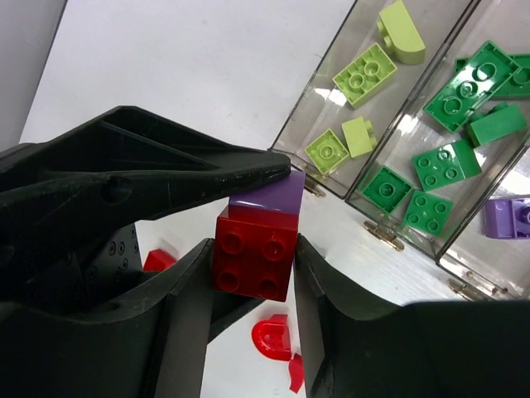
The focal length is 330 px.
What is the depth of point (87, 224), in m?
0.091
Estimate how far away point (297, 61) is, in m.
0.335
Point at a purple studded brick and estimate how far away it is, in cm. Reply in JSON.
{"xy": [282, 195], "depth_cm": 14.3}
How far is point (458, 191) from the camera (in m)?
0.279
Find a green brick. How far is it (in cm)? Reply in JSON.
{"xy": [451, 163], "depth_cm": 26.5}
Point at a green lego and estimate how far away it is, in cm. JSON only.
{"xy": [365, 76], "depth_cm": 29.2}
